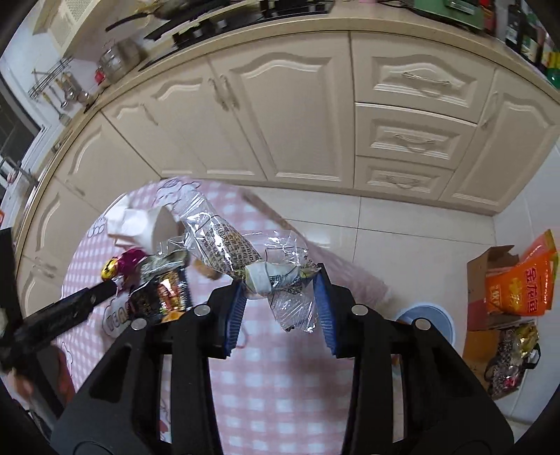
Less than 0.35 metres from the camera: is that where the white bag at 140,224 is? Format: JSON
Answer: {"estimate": true}
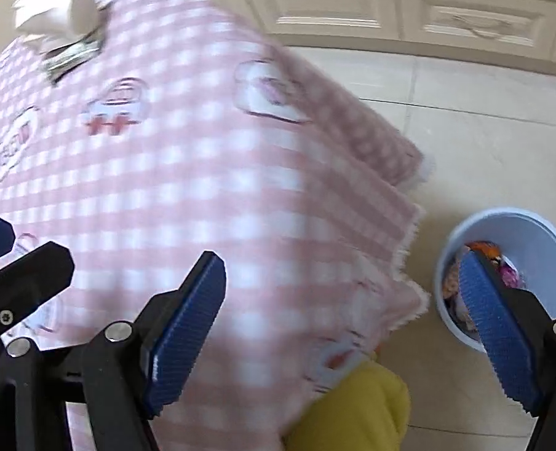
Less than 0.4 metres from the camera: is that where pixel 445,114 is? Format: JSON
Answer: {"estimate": false}
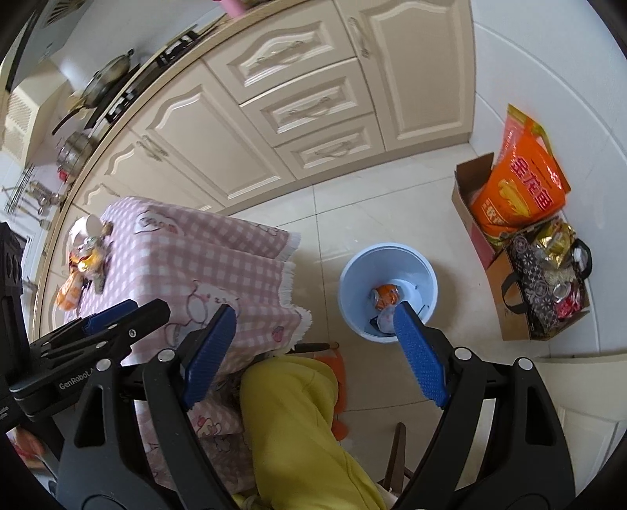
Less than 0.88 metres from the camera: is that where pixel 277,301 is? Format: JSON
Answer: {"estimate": true}
